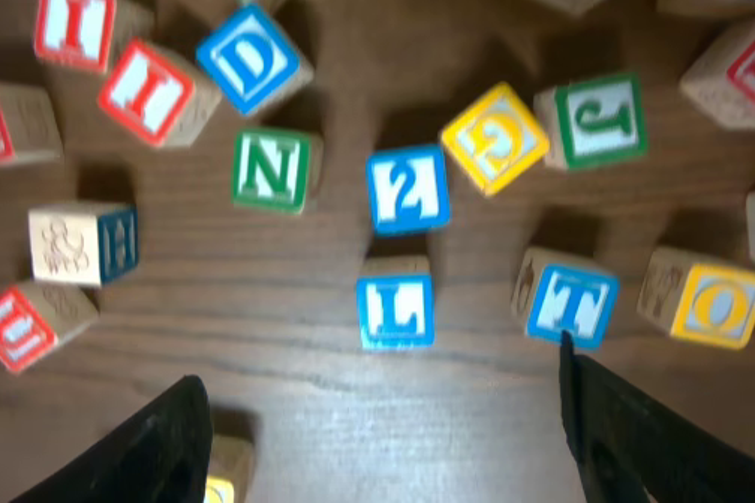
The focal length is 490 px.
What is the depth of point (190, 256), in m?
0.23
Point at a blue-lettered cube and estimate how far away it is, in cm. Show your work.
Pixel: (405, 171)
Opposite edges: (403, 148), (413, 231)
Apparent span = sqrt((413 - 403)^2 + (231 - 148)^2) = 84 px
Physical span ≈ 3.2 cm
Depth = focal length * physical span / apparent span = 490 * 3.2 / 84 = 18.7 cm
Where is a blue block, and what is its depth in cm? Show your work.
Pixel: (396, 298)
Opposite edges: (393, 275), (398, 350)
Apparent span = sqrt((398 - 393)^2 + (350 - 275)^2) = 75 px
Physical span ≈ 3.1 cm
Depth = focal length * physical span / apparent span = 490 * 3.1 / 75 = 20.3 cm
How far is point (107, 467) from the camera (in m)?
0.06
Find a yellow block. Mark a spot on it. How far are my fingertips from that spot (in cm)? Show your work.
Where the fingertips would meet: pixel (371, 409), depth ≈ 9.5 cm
Yellow block: pixel (715, 280), depth ≈ 18.3 cm
Ahead = object depth - fingertip depth = 18.3 - 9.5 = 8.8 cm
Right of the fingertips ≈ 13.1 cm
Down from the fingertips ≈ -1.6 cm
Straight-line distance = sqrt(ahead^2 + right^2 + down^2) = sqrt(8.8^2 + 13.1^2 + (-1.6)^2) = 15.9 cm
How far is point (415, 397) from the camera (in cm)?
23.4
